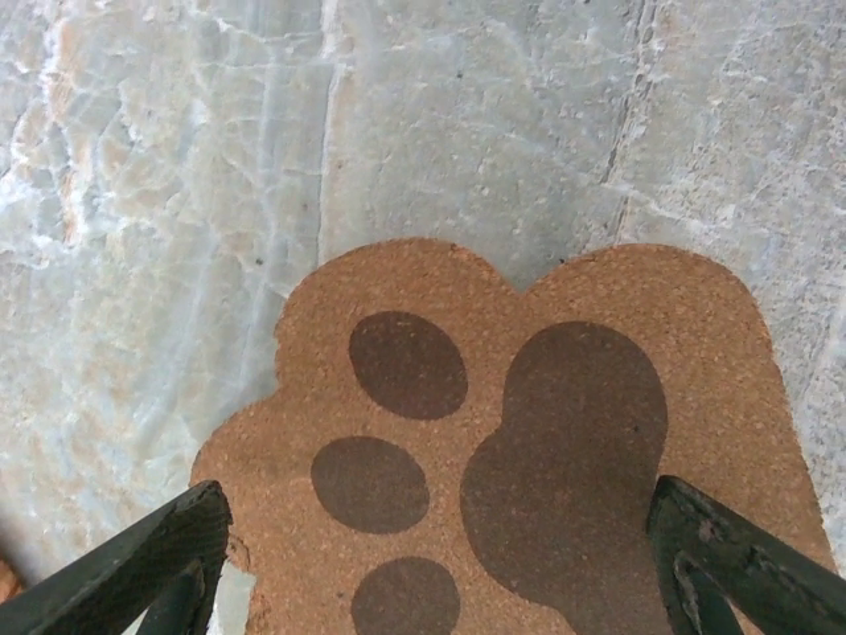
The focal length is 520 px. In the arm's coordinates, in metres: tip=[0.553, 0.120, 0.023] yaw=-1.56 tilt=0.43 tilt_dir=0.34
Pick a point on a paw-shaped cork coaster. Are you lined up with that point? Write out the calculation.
Paw-shaped cork coaster: at (529, 438)
Going straight down, the gripper lands at: (445, 489)
Gap right in the image ~ 0.016 m
Gap up in the image ~ 0.011 m
Image right, in the arm's axes = (cos(yaw), sin(yaw)) = (cos(-1.56), sin(-1.56)) = (0.011, -1.000)
Image up, in the arm's axes = (-sin(yaw), cos(yaw)) = (1.000, 0.011)
Move = gap right * image right + gap up * image up = 0.016 * (0.011, -1.000) + 0.011 * (1.000, 0.011) = (0.011, -0.016) m
Goal = tip + move = (0.553, 0.120) + (0.011, -0.016) = (0.564, 0.104) m
Length of the move = sqrt(0.011**2 + (-0.016)**2) = 0.019 m
Lined up (within 0.02 m)? 0.019 < 0.02, so yes
